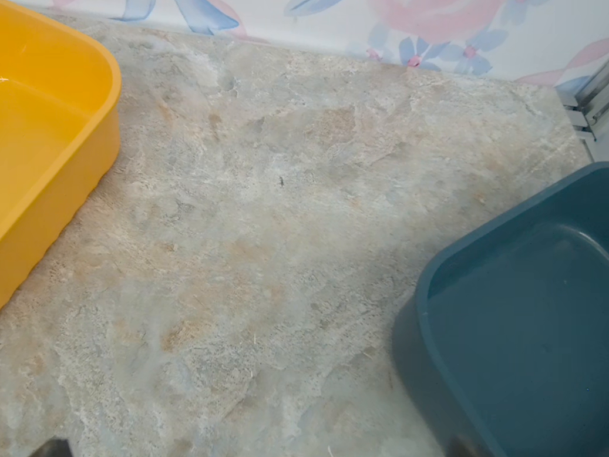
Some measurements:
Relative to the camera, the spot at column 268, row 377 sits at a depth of 24.5 cm.
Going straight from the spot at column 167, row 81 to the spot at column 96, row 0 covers 13.0 cm.
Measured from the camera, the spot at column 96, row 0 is 38.2 cm away.
